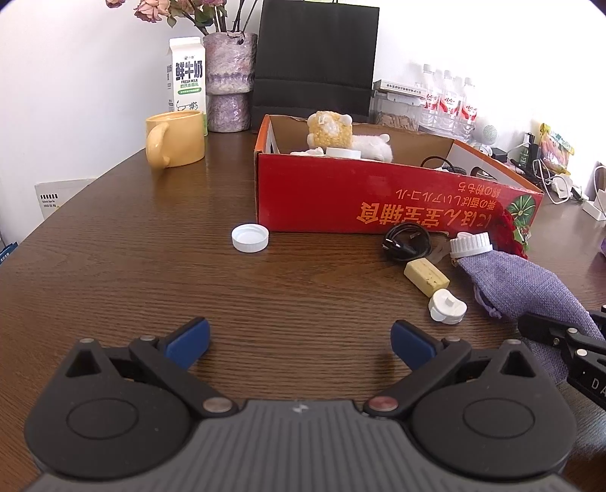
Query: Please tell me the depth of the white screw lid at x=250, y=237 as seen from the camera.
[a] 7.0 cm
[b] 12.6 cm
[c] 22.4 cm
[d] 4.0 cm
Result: c
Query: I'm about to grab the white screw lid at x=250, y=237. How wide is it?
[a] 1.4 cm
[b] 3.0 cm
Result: b
